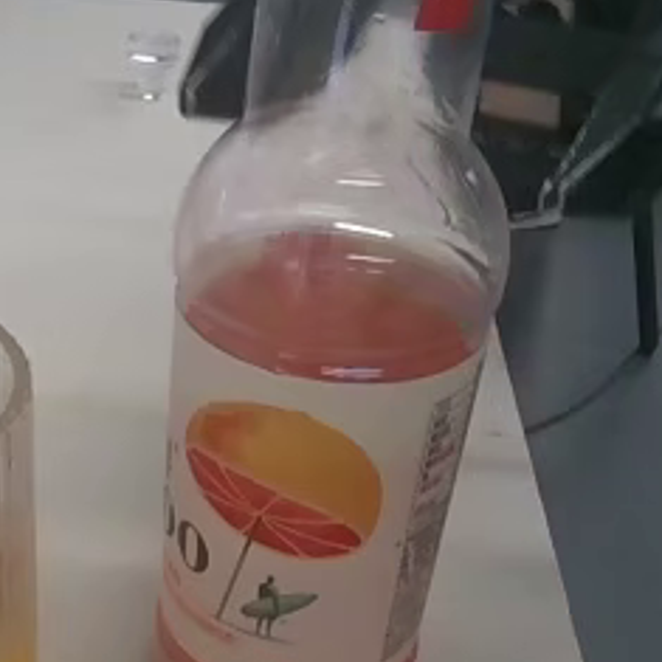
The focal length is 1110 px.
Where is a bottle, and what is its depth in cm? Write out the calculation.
Pixel: (342, 226)
Edges: (174, 256), (506, 271)
Span in the image = √((506 - 174)² + (271 - 256)²) = 332 px
Actual span ≈ 6.0 cm
Depth = focal length × actual span / span in the image = 1110 × 6.0 / 332 = 20.1 cm
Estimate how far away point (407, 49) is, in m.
0.182
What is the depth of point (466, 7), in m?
0.180
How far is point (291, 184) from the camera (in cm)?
19.1
